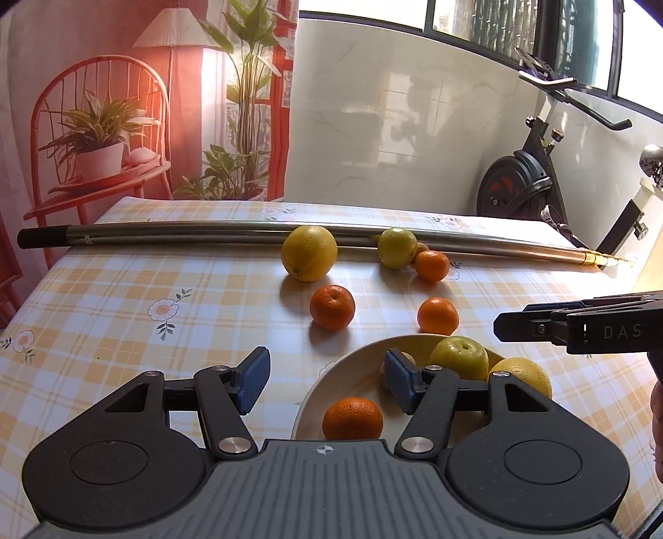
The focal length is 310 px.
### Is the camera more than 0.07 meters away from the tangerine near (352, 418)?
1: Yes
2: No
1

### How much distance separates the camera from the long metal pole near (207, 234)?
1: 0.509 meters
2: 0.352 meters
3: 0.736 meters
2

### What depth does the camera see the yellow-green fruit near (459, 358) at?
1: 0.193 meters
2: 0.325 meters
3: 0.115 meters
1

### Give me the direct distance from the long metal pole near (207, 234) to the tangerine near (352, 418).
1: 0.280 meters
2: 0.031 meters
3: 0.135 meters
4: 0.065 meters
1

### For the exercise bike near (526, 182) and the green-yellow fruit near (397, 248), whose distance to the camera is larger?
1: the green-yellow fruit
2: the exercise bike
2

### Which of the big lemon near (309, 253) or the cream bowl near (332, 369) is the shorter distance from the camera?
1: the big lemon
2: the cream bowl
2

